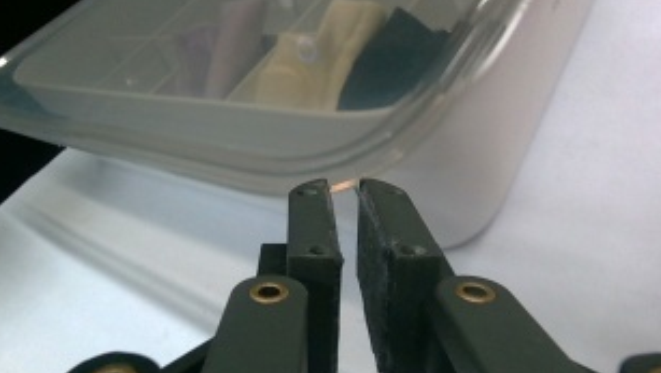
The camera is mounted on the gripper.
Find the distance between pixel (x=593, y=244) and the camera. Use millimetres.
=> about 171 mm
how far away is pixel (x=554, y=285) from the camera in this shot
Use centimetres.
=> about 16.6 cm
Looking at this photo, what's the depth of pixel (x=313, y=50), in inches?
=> about 7.8 in
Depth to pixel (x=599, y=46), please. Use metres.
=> about 0.242 m
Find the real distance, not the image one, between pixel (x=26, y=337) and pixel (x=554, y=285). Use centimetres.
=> about 25.4 cm
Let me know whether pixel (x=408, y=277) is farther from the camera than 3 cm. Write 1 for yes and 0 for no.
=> 1
